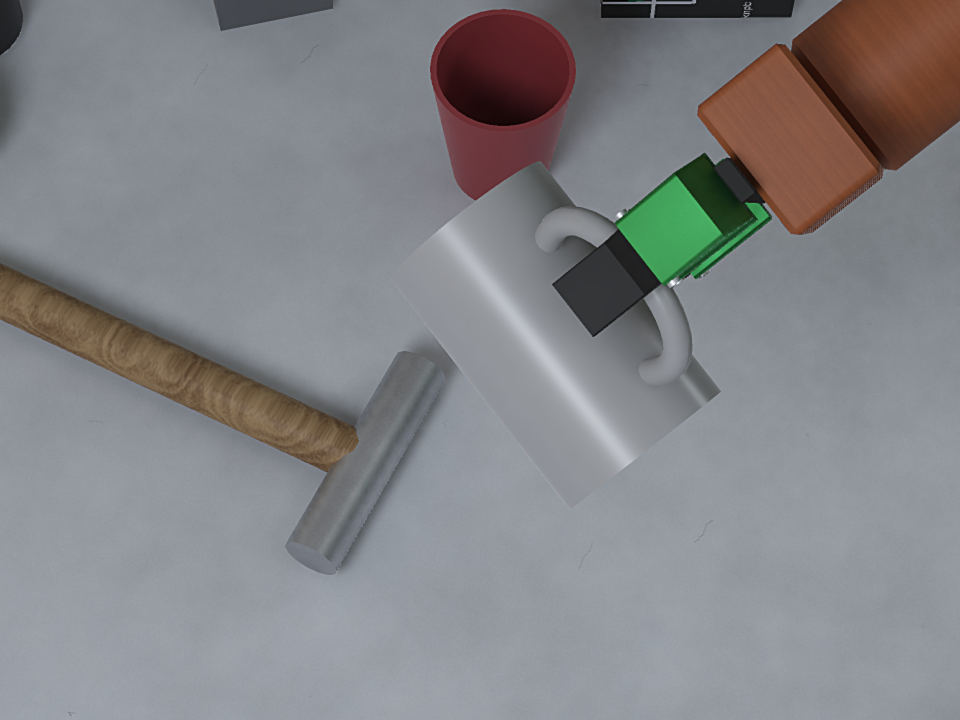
Operator: Is the distance from the camera to the mug seen at column 542, row 343 greater than the distance to the hammer seen at column 249, row 408?
Robot: no
Operator: Find the distance between the cup seen at column 500, row 90 and the camera.
Robot: 127.4 cm
Operator: What's the 3D distance the cup seen at column 500, row 90 to the mug seen at column 542, row 343?
Robot: 42.2 cm
Operator: Report the depth value at the spot at pixel column 569, row 345.
Robot: 87.1 cm
Operator: Find the distance between the spot at pixel column 602, row 342 and the camera.
Robot: 87.3 cm
Operator: How far off is the spot at pixel column 107, row 387 from whoever took this picture?
Robot: 123.1 cm
Operator: What's the length of the vector from the spot at pixel column 569, row 345 to the hammer seen at column 249, row 408?
Robot: 35.7 cm
Operator: Calculate the distance from the spot at pixel column 107, row 387 to the spot at pixel column 602, row 342.
Robot: 42.1 cm
